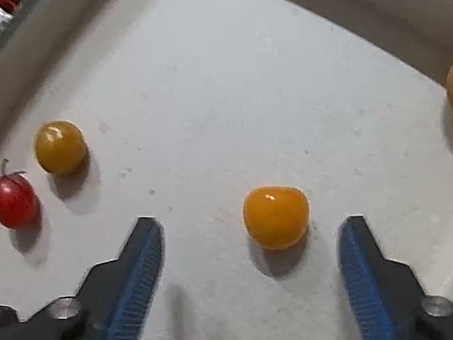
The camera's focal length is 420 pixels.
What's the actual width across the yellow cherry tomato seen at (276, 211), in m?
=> roughly 0.021 meters
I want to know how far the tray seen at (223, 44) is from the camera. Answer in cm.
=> I'd say 17.4 centimeters.
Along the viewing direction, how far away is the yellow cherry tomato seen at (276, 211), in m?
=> That's 0.128 meters.
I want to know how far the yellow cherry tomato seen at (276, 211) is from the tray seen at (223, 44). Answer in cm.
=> Around 7.9 centimeters, point to point.
